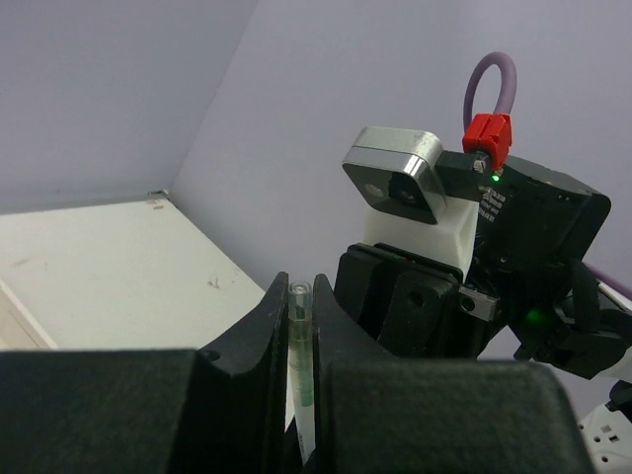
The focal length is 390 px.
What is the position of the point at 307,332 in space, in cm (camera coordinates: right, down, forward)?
(-0.5, 3.0, 12.6)

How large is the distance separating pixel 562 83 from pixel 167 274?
2.356 ft

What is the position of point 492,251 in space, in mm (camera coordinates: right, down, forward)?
(99, 7, 223)

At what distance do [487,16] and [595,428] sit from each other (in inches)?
23.64

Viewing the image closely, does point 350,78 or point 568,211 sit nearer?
point 568,211

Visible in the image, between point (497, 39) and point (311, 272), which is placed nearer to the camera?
point (497, 39)

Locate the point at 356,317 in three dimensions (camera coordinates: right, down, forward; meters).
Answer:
(0.016, 0.036, 0.181)

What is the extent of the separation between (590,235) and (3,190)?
76.2 cm

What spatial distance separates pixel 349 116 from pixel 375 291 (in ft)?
2.006

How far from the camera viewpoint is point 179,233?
0.801 metres

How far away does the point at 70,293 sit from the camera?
1.776ft

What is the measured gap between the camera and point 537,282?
0.765 ft

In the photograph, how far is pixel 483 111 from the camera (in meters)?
0.634

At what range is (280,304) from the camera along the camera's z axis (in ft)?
0.382

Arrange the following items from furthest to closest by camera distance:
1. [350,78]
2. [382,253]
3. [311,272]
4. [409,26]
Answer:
[311,272] → [350,78] → [409,26] → [382,253]

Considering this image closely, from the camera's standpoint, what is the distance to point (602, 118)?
0.564 metres

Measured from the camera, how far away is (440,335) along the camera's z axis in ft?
0.541

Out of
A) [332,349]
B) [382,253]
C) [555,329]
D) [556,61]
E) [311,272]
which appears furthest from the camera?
[311,272]

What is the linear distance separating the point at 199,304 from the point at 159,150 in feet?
1.183

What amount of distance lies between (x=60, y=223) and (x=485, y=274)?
0.672 m

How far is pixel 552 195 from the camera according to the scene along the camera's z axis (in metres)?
0.201

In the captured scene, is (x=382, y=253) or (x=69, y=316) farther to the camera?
(x=69, y=316)

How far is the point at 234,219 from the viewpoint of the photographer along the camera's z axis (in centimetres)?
87.7
